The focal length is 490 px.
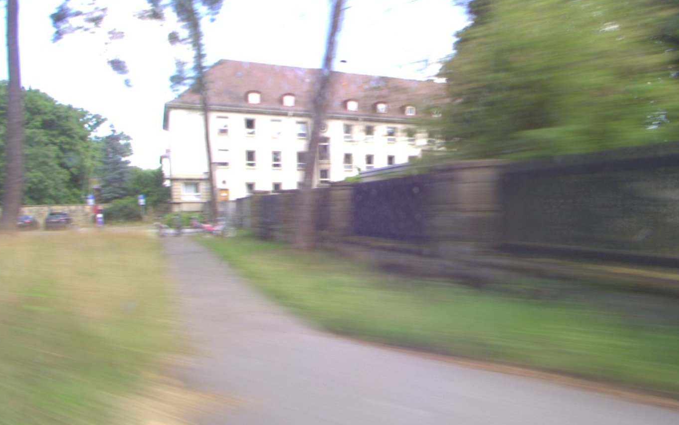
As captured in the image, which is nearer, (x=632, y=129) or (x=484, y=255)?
(x=484, y=255)

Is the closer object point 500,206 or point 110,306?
point 110,306

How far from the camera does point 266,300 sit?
7603 millimetres

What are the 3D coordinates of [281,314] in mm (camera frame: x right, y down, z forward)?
(-769, 1328, 6643)

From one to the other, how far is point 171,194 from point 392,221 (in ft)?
167

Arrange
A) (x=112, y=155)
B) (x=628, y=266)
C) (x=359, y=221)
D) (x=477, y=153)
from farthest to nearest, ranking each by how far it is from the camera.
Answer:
(x=112, y=155) → (x=359, y=221) → (x=477, y=153) → (x=628, y=266)

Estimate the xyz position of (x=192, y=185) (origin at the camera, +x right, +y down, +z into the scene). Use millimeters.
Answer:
(-15946, -2852, 54997)

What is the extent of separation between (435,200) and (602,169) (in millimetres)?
3299

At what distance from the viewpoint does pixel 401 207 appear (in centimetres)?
1028

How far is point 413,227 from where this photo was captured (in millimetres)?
9713

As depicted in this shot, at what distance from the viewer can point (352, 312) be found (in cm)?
570

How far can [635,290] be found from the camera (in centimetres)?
470

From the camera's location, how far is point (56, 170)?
2485 inches

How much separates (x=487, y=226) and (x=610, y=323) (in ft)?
10.3

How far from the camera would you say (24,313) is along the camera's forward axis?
4.89m

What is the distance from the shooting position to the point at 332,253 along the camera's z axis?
1294 centimetres

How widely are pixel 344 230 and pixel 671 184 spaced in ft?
30.1

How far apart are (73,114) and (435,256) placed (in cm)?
8676

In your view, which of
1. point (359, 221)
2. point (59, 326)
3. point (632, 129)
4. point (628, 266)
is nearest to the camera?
point (59, 326)

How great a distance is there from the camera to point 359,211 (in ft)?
40.9

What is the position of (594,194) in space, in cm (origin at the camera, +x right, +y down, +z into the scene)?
(303, -21, 560)

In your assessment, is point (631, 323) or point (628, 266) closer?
point (631, 323)

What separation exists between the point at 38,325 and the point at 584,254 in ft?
19.5
